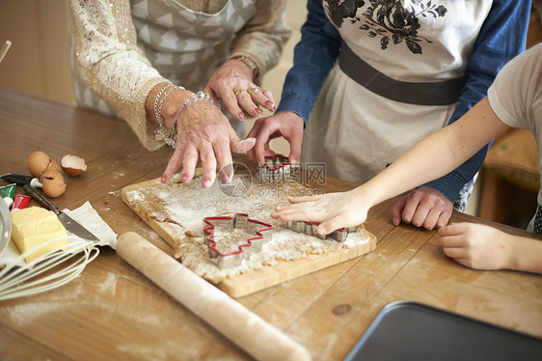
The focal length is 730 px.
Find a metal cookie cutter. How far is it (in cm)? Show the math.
Pixel: (314, 231)
Edge pixels: (286, 225), (355, 231)
Size in the image = √((355 - 286)² + (231 - 225)²) = 69 px
Physical size ≈ 10.5 cm
Distance from the camera = focal length × physical size / size in the image = 730 × 10.5 / 69 = 111.1 cm
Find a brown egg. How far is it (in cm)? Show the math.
Pixel: (40, 164)
Edge pixels: (26, 161), (61, 168)
Size in the image = √((61 - 26)² + (168 - 161)²) = 36 px
Physical size ≈ 6.1 cm
Distance from the camera = focal length × physical size / size in the image = 730 × 6.1 / 36 = 123.7 cm
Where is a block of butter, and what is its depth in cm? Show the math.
Pixel: (37, 231)
Edge pixels: (12, 220), (67, 243)
Size in the image = √((67 - 12)² + (243 - 220)²) = 60 px
Physical size ≈ 8.4 cm
Distance from the camera = focal length × physical size / size in the image = 730 × 8.4 / 60 = 102.2 cm
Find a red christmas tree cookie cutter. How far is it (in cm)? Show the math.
Pixel: (231, 227)
Edge pixels: (206, 243), (272, 230)
Size in the image = √((272 - 206)² + (243 - 230)²) = 67 px
Physical size ≈ 9.9 cm
Distance from the camera = focal length × physical size / size in the image = 730 × 9.9 / 67 = 107.9 cm
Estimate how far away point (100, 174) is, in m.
1.319
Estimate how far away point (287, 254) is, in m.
1.055
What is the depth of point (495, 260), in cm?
105.8
